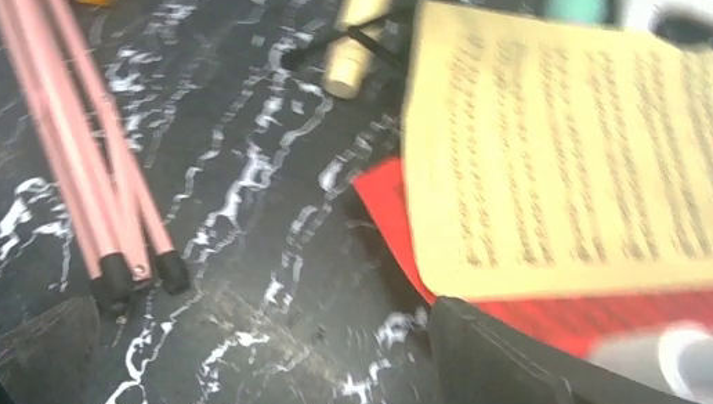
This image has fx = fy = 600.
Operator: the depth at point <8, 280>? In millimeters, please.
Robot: It's about 395 mm away.
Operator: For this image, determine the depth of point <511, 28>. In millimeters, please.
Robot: Roughly 466 mm.
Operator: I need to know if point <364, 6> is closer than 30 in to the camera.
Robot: yes
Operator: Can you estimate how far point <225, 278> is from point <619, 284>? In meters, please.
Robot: I get 0.277 m.
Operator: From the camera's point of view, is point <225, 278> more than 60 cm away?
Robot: no
